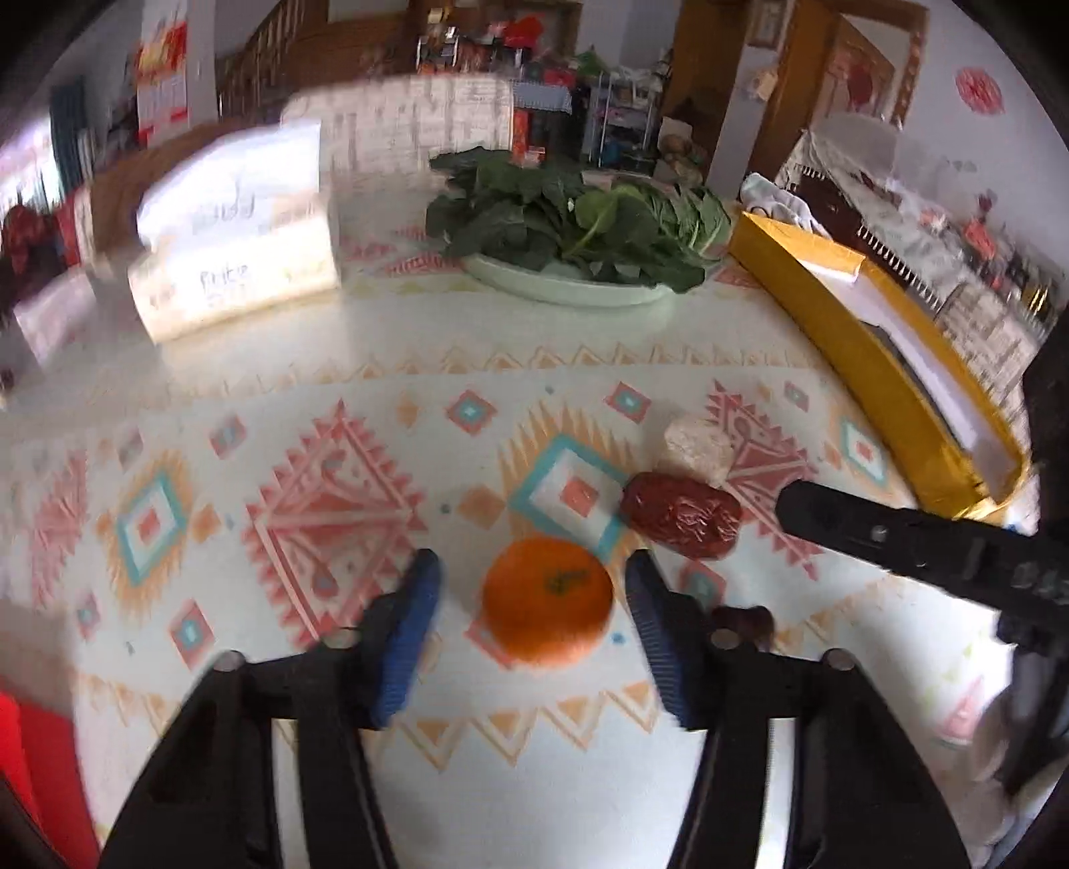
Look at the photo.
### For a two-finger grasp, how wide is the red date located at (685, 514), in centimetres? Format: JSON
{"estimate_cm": 2.4}

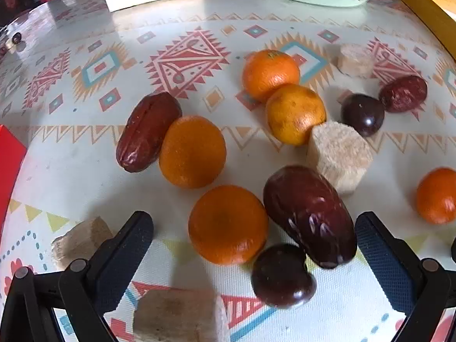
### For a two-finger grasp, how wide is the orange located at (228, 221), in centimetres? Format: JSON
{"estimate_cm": 3.2}

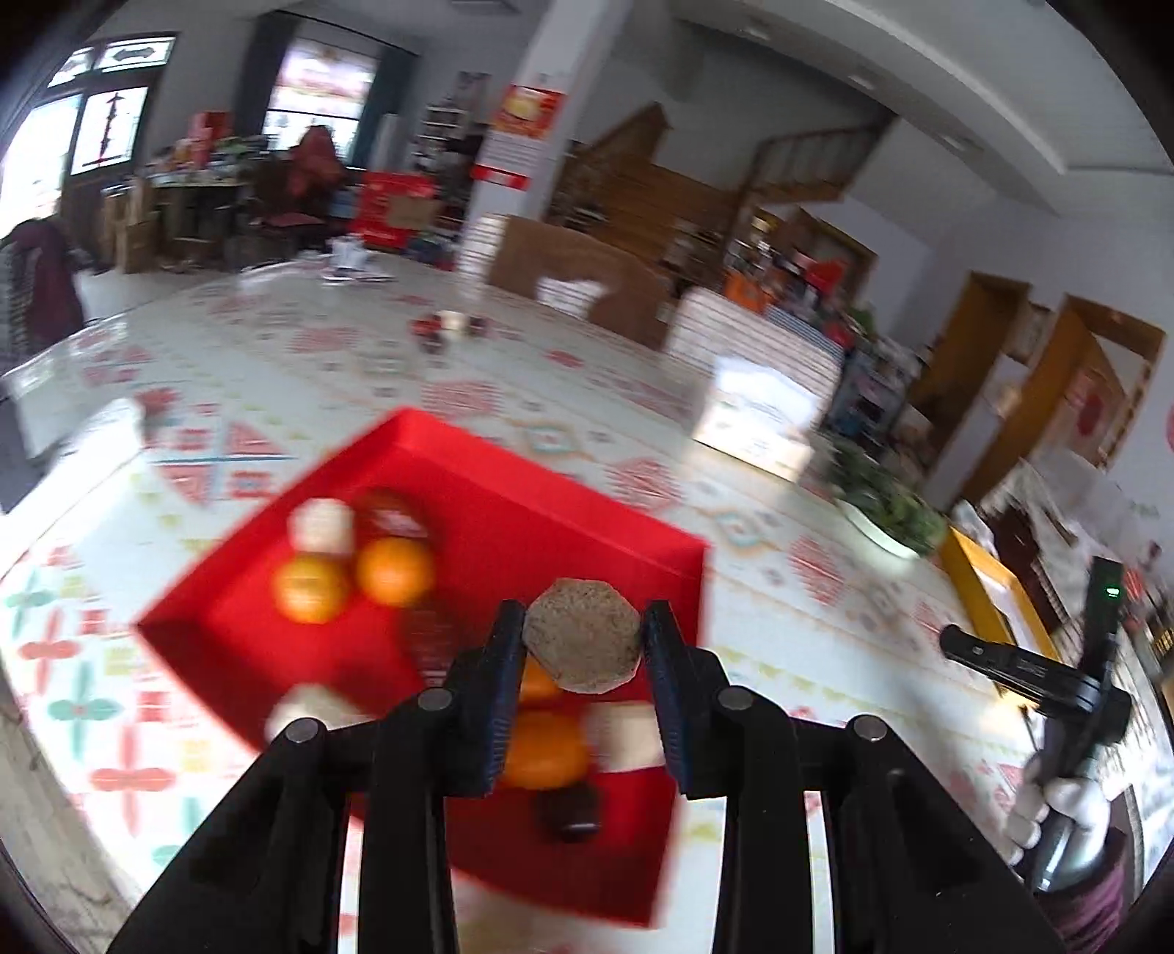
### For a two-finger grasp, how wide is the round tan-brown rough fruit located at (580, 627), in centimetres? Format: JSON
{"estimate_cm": 3.3}

